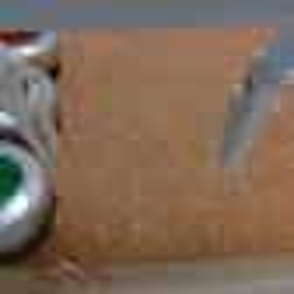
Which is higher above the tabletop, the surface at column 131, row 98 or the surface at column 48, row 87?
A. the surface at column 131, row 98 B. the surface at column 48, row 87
B.
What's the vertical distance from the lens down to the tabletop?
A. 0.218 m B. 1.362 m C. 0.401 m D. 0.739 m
A.
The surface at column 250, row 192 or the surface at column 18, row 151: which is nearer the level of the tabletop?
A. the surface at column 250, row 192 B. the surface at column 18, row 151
A.
